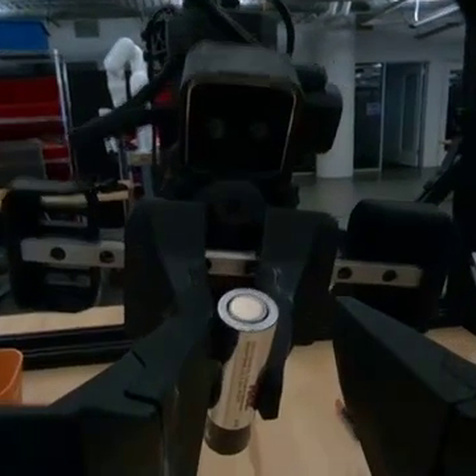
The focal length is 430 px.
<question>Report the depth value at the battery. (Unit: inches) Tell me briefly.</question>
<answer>Estimated at 3.9 inches.</answer>
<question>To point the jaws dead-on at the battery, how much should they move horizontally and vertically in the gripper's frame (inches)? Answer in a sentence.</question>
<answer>I'd say 0.2 inches to the left and 0.3 inches up.</answer>
